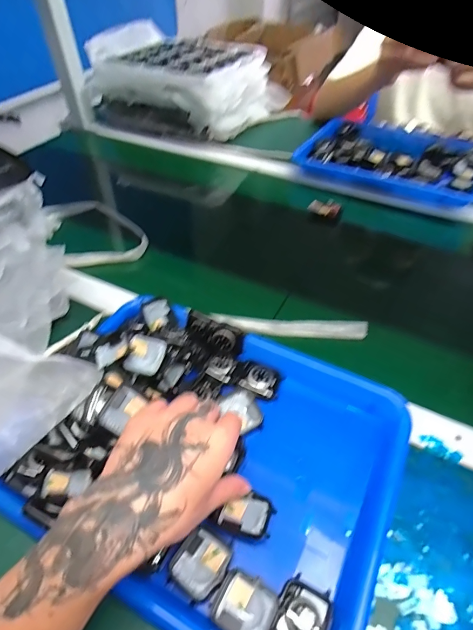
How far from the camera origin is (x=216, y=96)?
0.74 m

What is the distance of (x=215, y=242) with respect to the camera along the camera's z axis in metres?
2.34

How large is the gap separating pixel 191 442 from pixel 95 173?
2.887 ft

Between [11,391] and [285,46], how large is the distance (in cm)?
185.1

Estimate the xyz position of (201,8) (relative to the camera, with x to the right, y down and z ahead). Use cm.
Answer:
(-16.6, -146.5, 182.6)

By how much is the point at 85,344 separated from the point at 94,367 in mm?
29

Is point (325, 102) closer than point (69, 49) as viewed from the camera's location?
No

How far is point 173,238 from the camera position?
2.07 metres

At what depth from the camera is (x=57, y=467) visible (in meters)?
0.33

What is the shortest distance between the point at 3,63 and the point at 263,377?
1.35 metres

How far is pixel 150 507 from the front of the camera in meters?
0.23

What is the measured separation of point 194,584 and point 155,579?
0.03 metres

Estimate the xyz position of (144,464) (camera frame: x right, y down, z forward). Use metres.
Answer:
(-0.060, 0.097, 0.249)

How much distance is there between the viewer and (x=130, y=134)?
0.85m

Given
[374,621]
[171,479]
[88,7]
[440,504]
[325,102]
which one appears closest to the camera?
[171,479]

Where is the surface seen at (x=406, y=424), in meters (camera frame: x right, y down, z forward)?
(0.154, 0.099, 0.346)

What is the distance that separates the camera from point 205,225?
2.19 m

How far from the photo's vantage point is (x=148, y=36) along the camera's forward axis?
877 mm

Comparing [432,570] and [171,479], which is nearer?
[171,479]

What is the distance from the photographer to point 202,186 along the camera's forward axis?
2.795 feet

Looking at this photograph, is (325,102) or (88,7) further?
(88,7)

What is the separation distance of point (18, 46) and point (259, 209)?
4.708ft

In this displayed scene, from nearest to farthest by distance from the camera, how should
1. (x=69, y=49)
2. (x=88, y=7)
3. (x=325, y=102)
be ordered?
(x=69, y=49)
(x=325, y=102)
(x=88, y=7)
